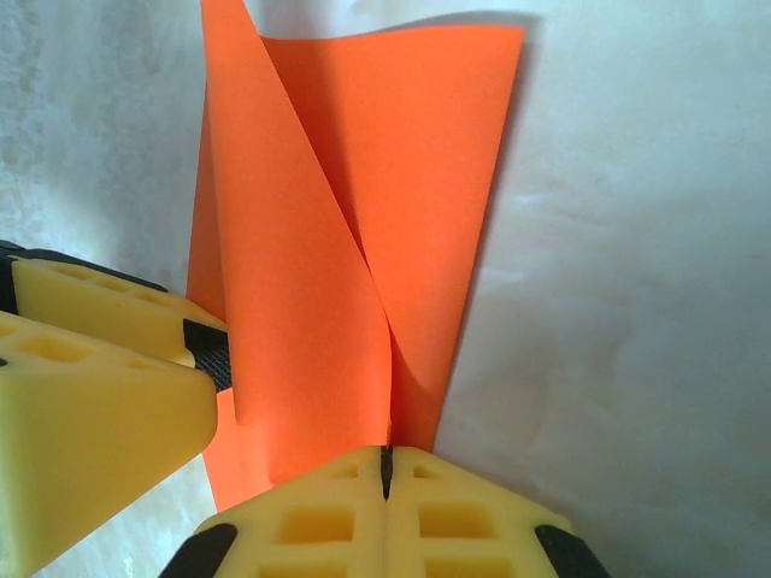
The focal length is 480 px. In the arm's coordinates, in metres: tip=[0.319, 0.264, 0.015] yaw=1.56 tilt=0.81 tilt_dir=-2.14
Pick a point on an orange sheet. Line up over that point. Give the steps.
Orange sheet: at (354, 145)
Where the gripper would land: (402, 466)
Error right in the image ≈ -0.009 m
Error up in the image ≈ 0.065 m
Image right, in the arm's axes = (cos(yaw), sin(yaw)) = (cos(1.56), sin(1.56)) = (0.011, 1.000)
Image up, in the arm's axes = (-sin(yaw), cos(yaw)) = (-1.000, 0.011)
Move = error right × image right + error up × image up = -0.009 × (0.011, 1.000) + 0.065 × (-1.000, 0.011) = (-0.065, -0.008) m
Target = tip + move = (0.319, 0.264) + (-0.065, -0.008) = (0.254, 0.256) m
Length of the move = √((-0.065)² + (-0.008)²) = 0.065 m
Lined up before moving (within 0.02 m)? 0.065 ≥ 0.02, so no
